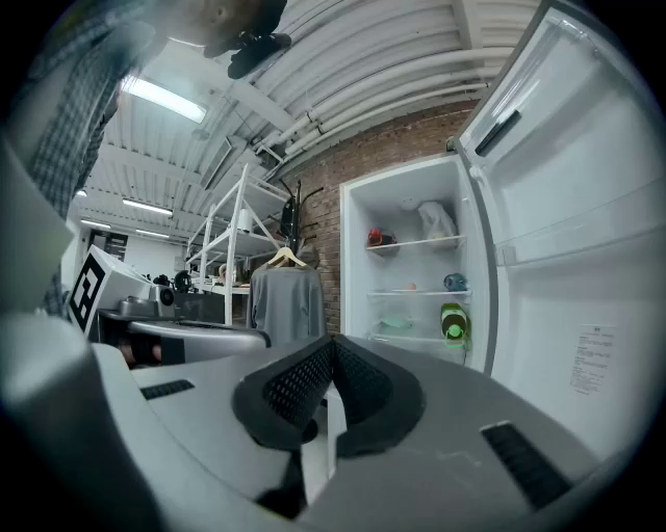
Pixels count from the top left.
the depth at the spot at pixel x=250, y=171? Its depth is about 79.5 inches.
the depth at the spot at pixel x=299, y=144? Its depth is about 58.7 inches.
the depth at the spot at pixel x=248, y=218? Its depth is about 49.5 inches.
the depth at the spot at pixel x=239, y=233? Its depth is about 44.4 inches.
the depth at the spot at pixel x=360, y=304? Its depth is about 24.0 inches.
the depth at the spot at pixel x=387, y=135? Its depth is about 45.2 inches.
What's the camera's distance to the spot at pixel x=284, y=230? Roughly 39.7 inches from the viewpoint.
